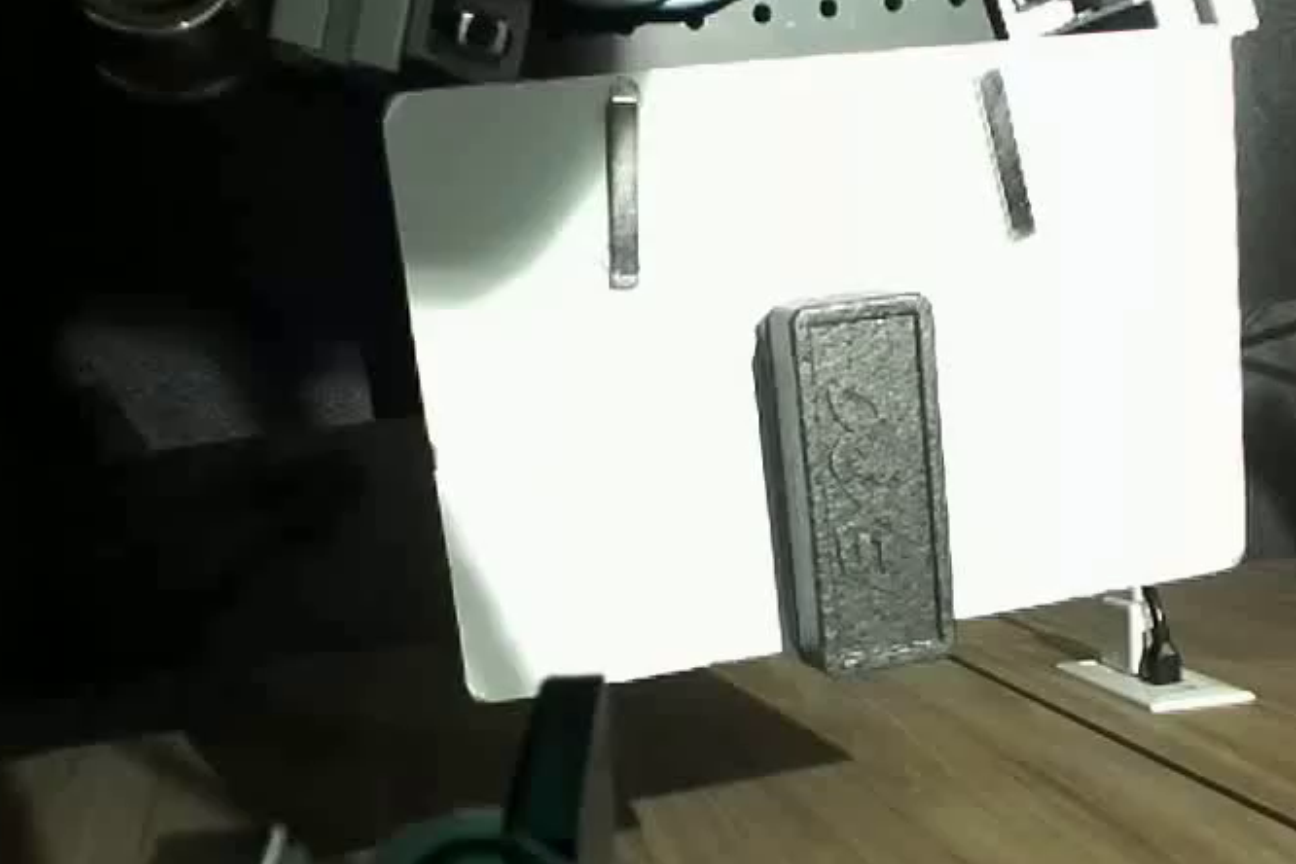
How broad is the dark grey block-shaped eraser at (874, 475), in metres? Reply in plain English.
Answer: It measures about 0.061 m.
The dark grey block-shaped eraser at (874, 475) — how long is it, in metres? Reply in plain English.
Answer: I'd put the dark grey block-shaped eraser at (874, 475) at 0.127 m.
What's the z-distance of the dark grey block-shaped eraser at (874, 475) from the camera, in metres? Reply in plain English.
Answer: Approximately 0.487 m.
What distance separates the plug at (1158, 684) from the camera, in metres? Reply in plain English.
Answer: It's roughly 1.086 m from the lens.
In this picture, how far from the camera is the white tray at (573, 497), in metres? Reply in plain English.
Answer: I'd say 0.475 m.
